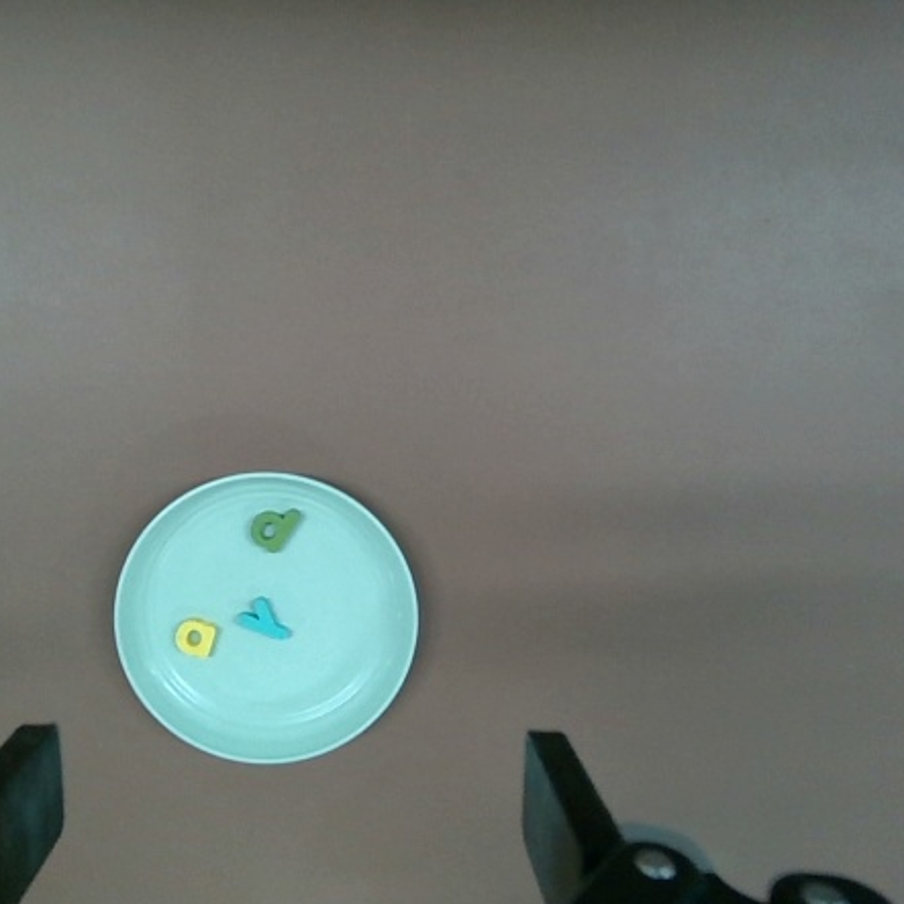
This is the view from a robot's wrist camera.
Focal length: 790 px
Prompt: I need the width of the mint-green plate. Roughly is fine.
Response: 0.20m

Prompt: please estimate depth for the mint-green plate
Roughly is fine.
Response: 0.55m

